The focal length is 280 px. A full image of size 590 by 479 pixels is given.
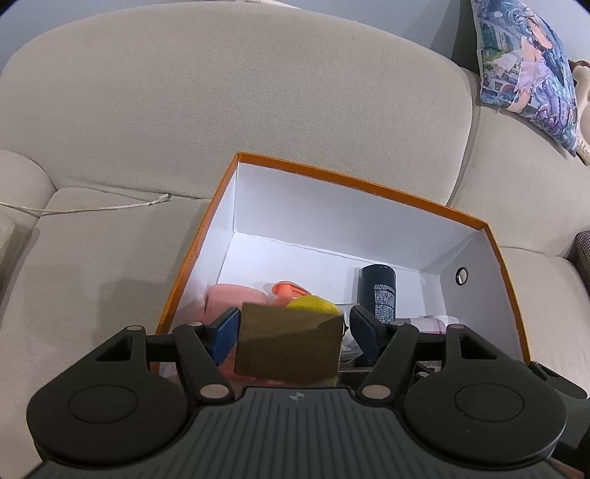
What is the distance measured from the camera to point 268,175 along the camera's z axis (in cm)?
26.1

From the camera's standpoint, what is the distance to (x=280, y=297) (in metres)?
0.268

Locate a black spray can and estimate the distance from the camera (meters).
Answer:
(378, 291), 0.286 meters

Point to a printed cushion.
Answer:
[531, 74]

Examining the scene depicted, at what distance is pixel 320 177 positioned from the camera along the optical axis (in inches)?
10.13

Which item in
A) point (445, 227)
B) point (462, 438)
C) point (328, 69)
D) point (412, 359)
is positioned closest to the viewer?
point (462, 438)

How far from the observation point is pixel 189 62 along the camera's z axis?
0.961 feet

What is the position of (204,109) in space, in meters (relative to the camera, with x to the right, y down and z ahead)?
(-0.125, -0.189, 0.328)

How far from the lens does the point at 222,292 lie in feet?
0.729

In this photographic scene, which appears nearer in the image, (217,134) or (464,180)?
(217,134)

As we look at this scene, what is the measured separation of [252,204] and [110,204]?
239 mm

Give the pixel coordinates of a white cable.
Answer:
[92,207]

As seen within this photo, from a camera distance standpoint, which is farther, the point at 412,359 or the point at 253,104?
the point at 253,104

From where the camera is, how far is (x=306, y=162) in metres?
0.379

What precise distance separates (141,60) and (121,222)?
239 millimetres

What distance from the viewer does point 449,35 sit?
39.7cm

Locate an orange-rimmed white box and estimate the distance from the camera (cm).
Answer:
[368, 186], 25.9 cm

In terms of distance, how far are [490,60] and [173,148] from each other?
1.831ft

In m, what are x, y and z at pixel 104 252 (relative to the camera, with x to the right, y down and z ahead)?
(-0.245, 0.007, 0.289)

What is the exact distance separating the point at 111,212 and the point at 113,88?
191mm

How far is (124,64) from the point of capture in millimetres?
276

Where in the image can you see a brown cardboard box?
[287, 343]
